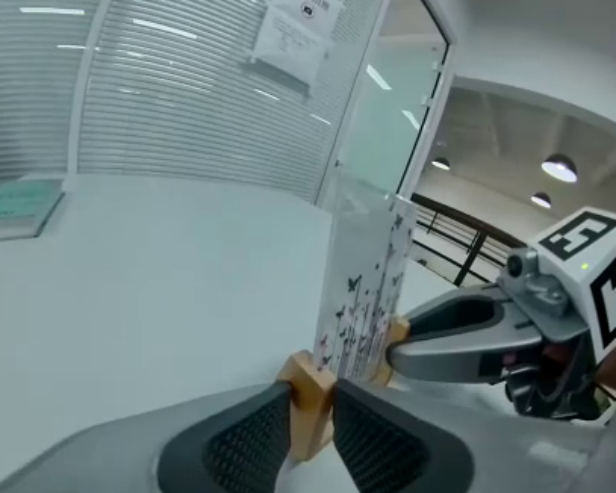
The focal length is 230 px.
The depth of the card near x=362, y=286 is 11.5 cm.
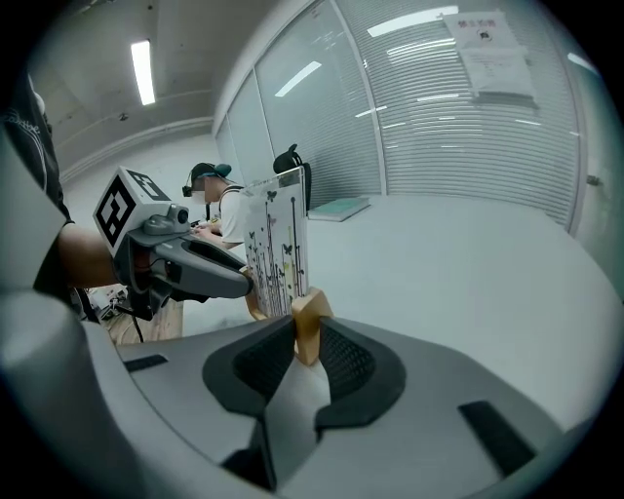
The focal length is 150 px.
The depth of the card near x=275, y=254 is 11.6 cm.
